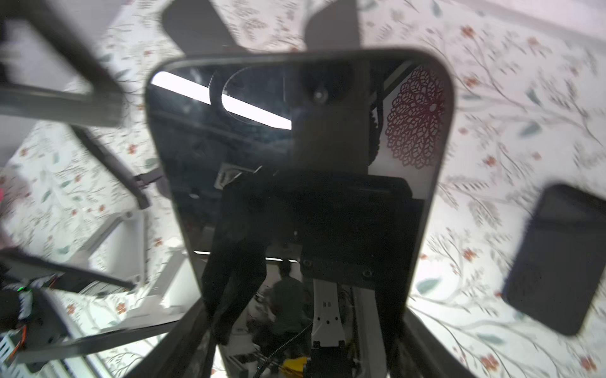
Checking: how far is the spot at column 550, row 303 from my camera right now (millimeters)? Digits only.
226
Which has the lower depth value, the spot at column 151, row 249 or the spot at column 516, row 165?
spot at column 516, row 165
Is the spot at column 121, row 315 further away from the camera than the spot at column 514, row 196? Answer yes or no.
yes
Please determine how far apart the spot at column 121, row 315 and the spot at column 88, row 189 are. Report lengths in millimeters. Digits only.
211
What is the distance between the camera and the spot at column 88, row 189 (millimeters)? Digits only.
370
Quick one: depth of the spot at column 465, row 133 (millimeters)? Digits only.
279
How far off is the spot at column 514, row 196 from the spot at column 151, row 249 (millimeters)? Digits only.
501
